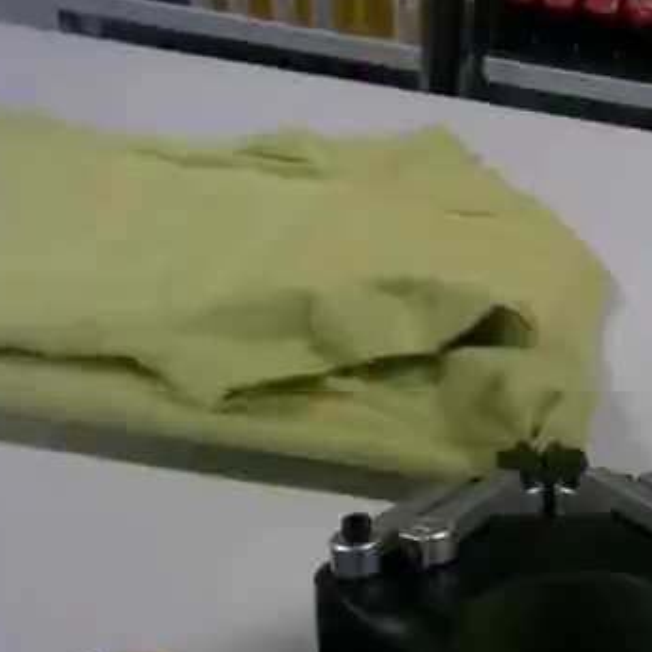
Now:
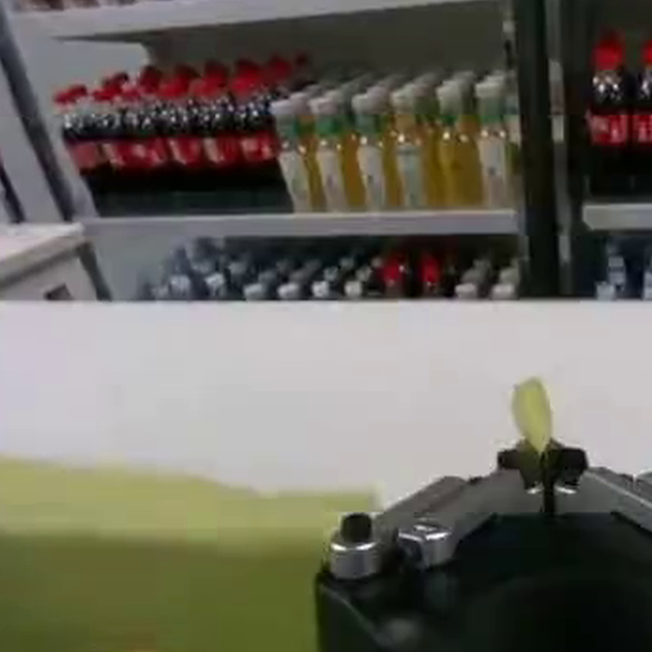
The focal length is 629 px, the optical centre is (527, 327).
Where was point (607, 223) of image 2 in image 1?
[504, 78]
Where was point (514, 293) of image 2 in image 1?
hidden
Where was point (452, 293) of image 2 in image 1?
hidden
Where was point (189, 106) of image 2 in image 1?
out of view
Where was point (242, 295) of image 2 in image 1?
hidden
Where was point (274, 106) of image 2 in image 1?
out of view
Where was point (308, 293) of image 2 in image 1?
hidden
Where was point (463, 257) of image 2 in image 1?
hidden
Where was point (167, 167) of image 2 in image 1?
out of view
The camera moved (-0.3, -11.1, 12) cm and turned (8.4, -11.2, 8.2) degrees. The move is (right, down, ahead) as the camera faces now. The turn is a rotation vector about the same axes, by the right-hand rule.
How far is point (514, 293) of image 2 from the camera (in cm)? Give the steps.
In image 1: hidden, so can't triangulate
Depth by eye ≈ 113.0 cm
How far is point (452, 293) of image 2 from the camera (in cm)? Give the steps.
In image 1: hidden, so can't triangulate
Depth by eye ≈ 117.5 cm
